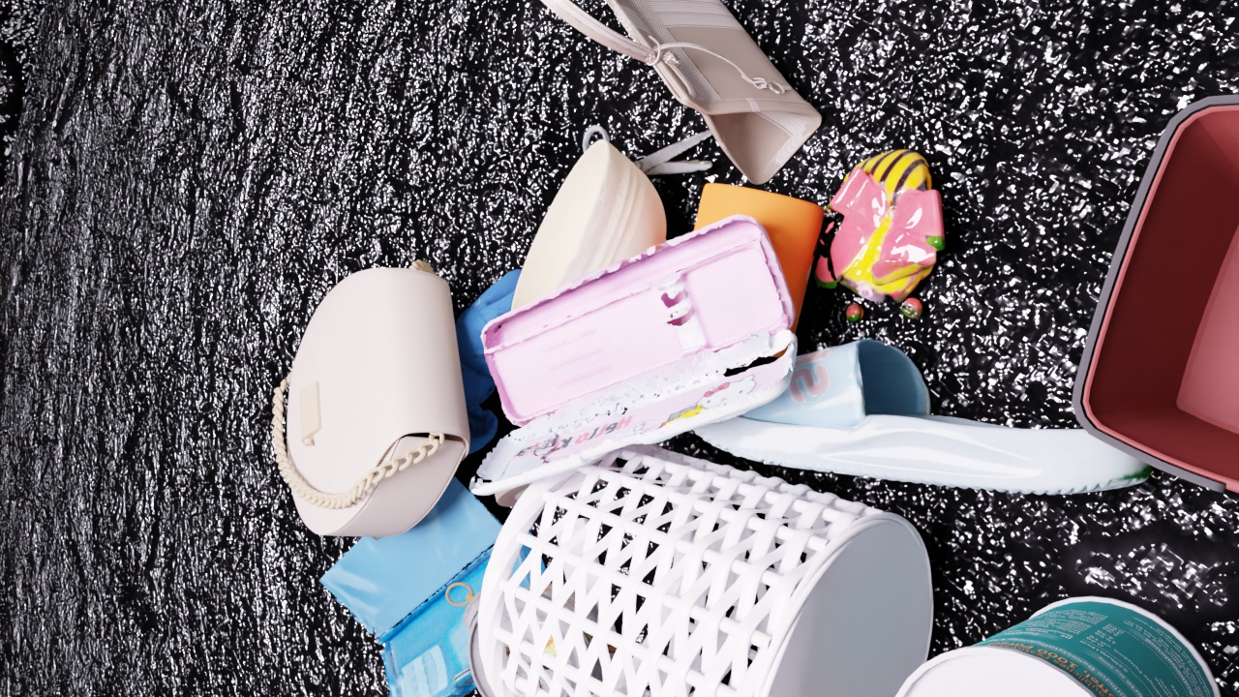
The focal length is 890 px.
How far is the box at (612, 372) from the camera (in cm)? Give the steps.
Endpoints: (478, 467), (796, 357)
True size ≈ 19.3 cm
Apparent size = √((796 − 478)² + (467 − 357)²) = 336 px
Distance from the camera = focal length × true size ÷ apparent size = 890 × 19.3 ÷ 336 = 51.1 cm
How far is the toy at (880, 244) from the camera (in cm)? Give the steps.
Endpoints: (912, 151), (861, 297)
True size ≈ 9.2 cm
Apparent size = √((912 − 861)² + (297 − 151)²) = 155 px
Distance from the camera = focal length × true size ÷ apparent size = 890 × 9.2 ÷ 155 = 52.8 cm
